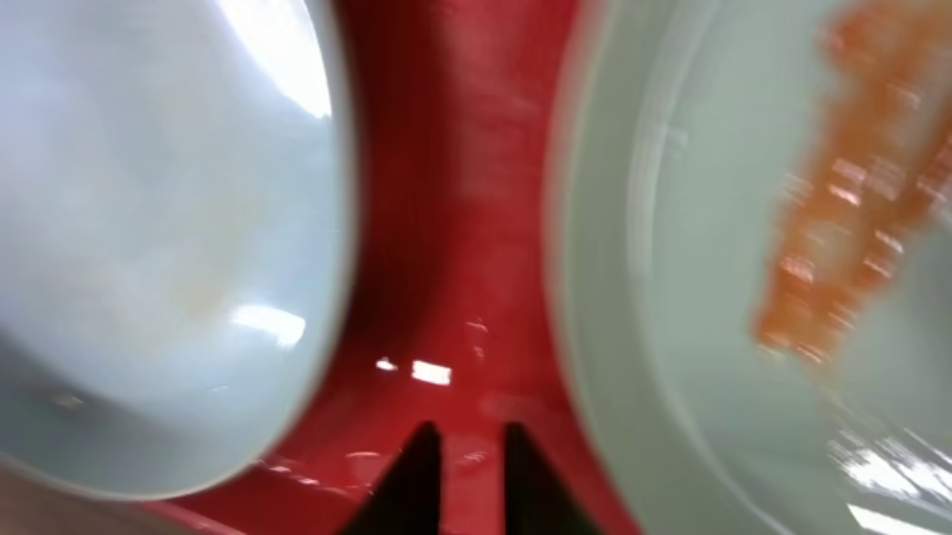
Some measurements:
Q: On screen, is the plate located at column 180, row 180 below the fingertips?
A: No
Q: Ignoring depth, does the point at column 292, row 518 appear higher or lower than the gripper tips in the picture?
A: Lower
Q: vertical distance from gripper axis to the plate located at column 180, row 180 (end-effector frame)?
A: Up 43 mm
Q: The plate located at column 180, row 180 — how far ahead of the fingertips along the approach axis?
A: Roughly 38 mm
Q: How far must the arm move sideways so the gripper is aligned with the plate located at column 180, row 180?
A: Left 68 mm
